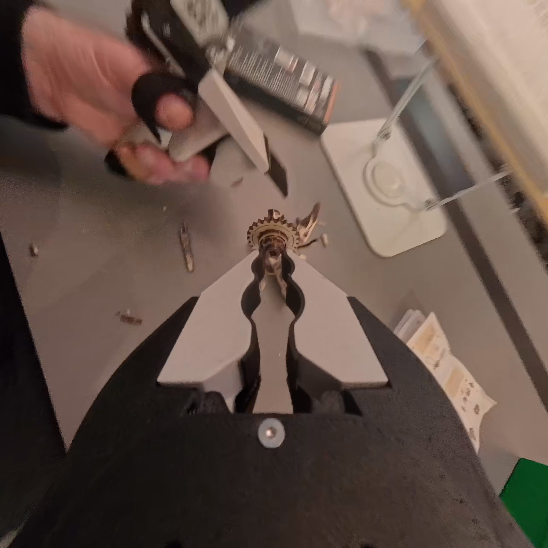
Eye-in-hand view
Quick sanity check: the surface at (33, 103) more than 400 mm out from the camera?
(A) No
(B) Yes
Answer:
A
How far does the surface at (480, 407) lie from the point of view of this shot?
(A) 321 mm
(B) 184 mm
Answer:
A
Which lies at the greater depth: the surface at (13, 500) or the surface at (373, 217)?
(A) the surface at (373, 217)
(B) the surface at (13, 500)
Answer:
A
